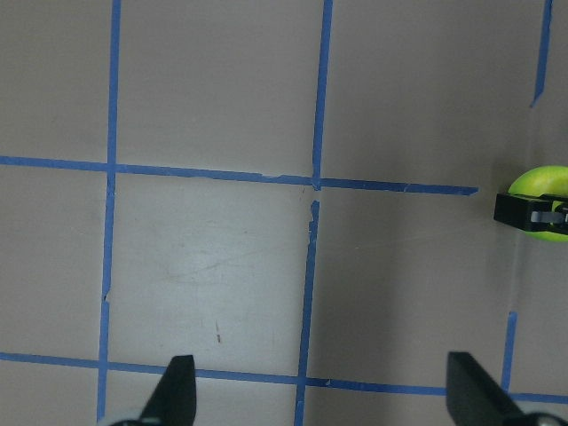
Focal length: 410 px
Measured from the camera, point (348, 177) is 47 cm away.
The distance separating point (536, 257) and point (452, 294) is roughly 10 cm.
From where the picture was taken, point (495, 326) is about 48 cm away.
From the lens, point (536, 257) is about 47 cm away.
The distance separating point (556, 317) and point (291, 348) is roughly 31 cm.
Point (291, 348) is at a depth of 49 cm.
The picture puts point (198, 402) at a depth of 50 cm.
